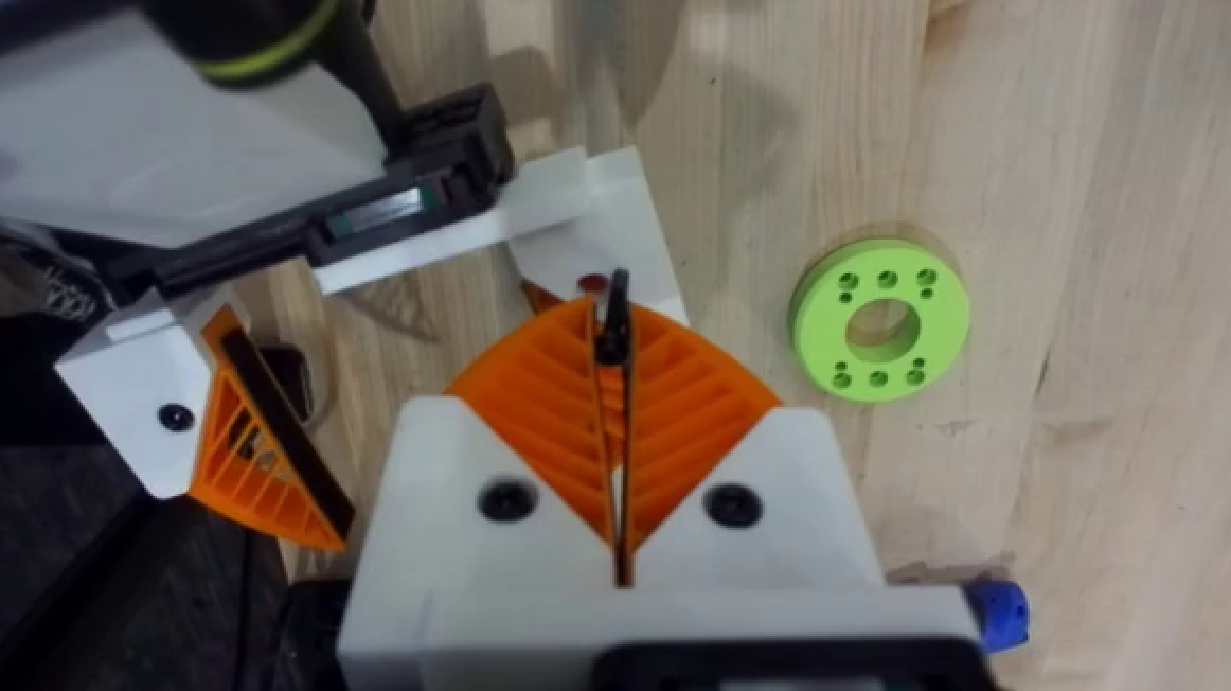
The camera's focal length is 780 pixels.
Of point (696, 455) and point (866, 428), point (696, 455) is higher.
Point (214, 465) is 174 mm above the table.
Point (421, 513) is 284 mm above the table.
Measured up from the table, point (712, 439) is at 265 mm.
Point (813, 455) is 270 mm above the table.
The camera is 369 mm above the table.
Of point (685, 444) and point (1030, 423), point (685, 444) is higher.
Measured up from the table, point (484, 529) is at 286 mm.
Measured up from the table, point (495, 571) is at 292 mm.
